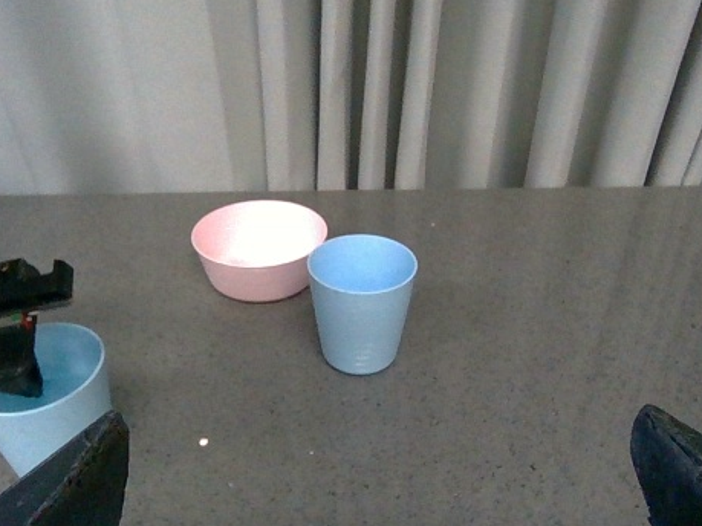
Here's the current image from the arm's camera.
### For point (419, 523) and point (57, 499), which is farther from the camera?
point (419, 523)

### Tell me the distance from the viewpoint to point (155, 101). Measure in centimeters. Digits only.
66

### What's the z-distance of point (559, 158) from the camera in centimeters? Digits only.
72

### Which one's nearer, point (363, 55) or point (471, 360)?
point (471, 360)

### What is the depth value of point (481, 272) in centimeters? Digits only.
57

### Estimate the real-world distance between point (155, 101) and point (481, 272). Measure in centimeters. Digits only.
39

